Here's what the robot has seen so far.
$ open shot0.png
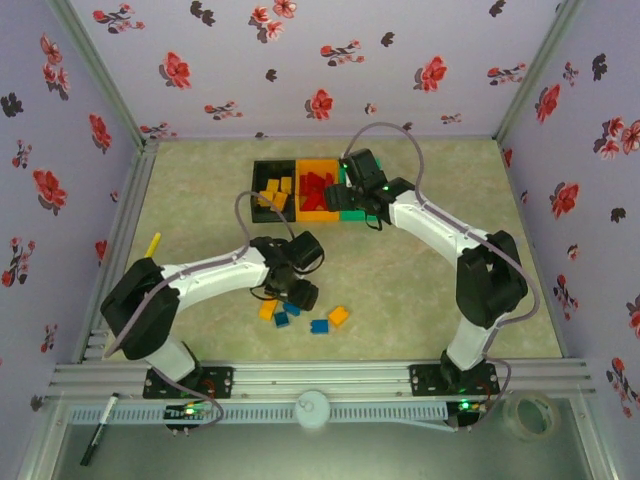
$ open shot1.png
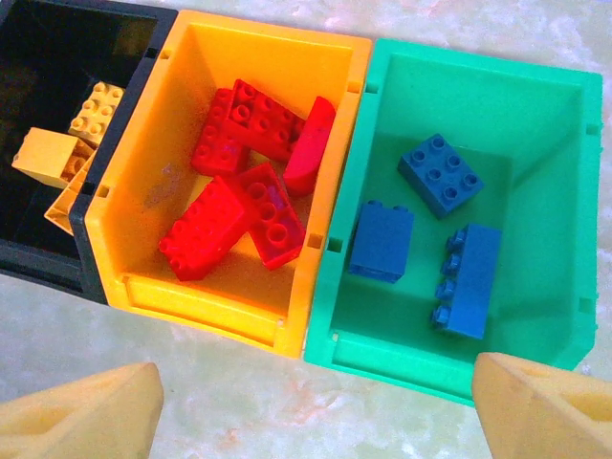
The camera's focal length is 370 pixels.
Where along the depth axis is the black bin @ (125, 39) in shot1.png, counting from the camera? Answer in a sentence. The camera is separated from the black bin @ (125, 39) in shot1.png by 9.8 inches.
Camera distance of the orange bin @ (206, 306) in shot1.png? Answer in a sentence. The orange bin @ (206, 306) in shot1.png has a depth from the camera of 8.1 inches.
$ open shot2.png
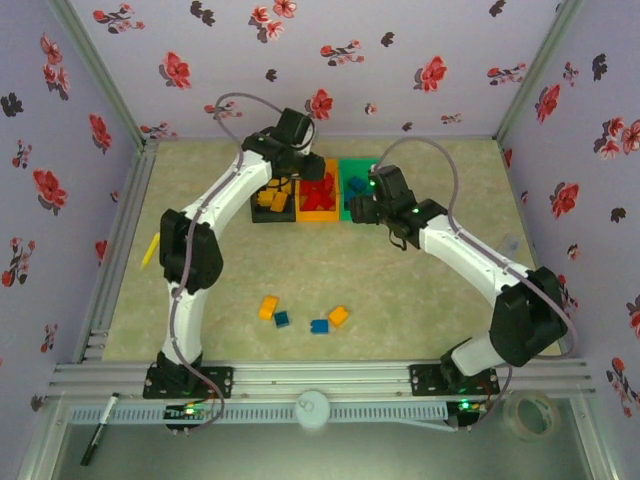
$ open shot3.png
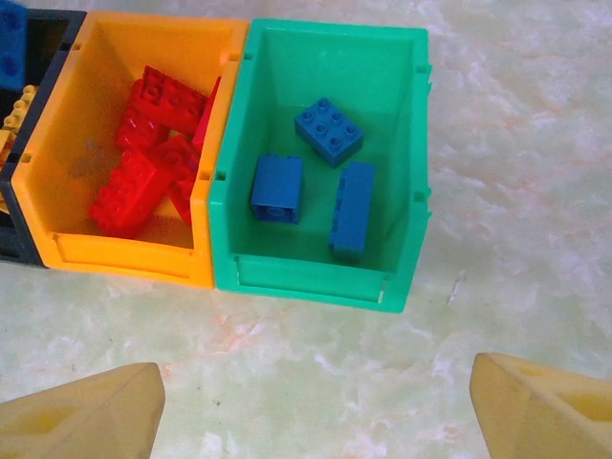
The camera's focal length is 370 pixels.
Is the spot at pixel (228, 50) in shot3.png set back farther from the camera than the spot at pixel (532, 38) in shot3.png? No
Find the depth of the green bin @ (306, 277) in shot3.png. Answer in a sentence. Judging by eye, the green bin @ (306, 277) in shot3.png is 9.1 inches from the camera.
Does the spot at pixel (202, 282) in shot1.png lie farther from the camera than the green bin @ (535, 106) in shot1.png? Yes
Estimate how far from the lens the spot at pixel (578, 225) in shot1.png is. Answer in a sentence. The distance between the lens and the spot at pixel (578, 225) in shot1.png is 6.7 inches.
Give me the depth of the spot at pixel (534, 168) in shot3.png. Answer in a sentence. Measured from the camera, the spot at pixel (534, 168) in shot3.png is 11.5 inches away.
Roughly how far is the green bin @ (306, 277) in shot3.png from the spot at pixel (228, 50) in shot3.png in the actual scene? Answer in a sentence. A straight line from the green bin @ (306, 277) in shot3.png to the spot at pixel (228, 50) in shot3.png would be 6.9 inches long.
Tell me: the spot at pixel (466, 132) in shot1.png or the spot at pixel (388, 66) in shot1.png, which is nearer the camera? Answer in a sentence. The spot at pixel (466, 132) in shot1.png and the spot at pixel (388, 66) in shot1.png differ in depth, and the closer of them is the spot at pixel (388, 66) in shot1.png.
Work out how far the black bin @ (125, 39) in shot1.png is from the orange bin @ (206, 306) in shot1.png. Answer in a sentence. Going straight from the black bin @ (125, 39) in shot1.png to the orange bin @ (206, 306) in shot1.png covers 7.5 inches.
